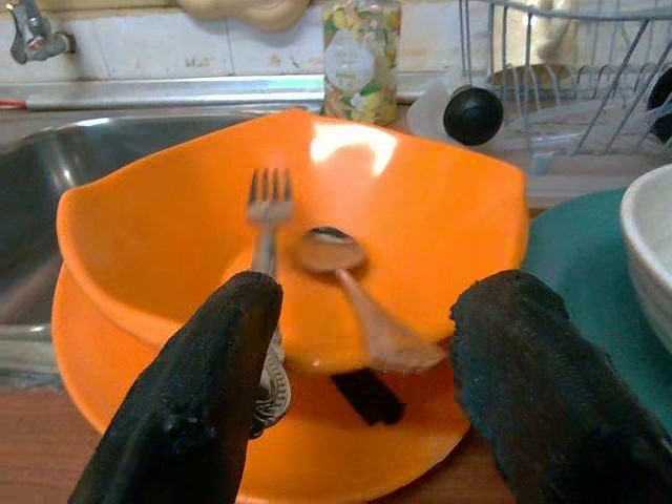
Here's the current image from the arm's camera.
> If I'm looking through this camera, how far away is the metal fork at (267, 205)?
The camera is 24.8 centimeters from the metal fork at (267, 205).
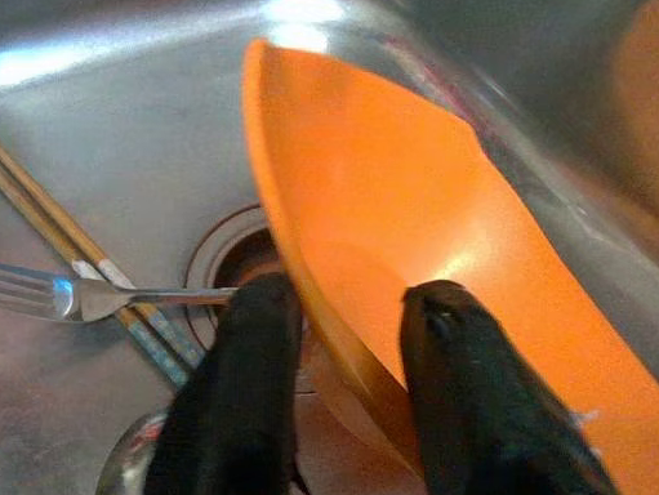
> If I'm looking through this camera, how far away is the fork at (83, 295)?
The camera is 20.9 centimeters from the fork at (83, 295).
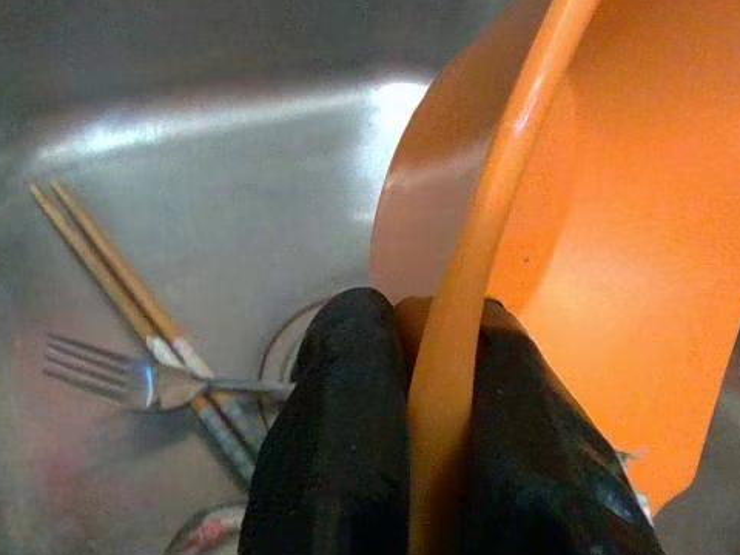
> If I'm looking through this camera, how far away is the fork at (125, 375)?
The camera is 24.7 centimeters from the fork at (125, 375).
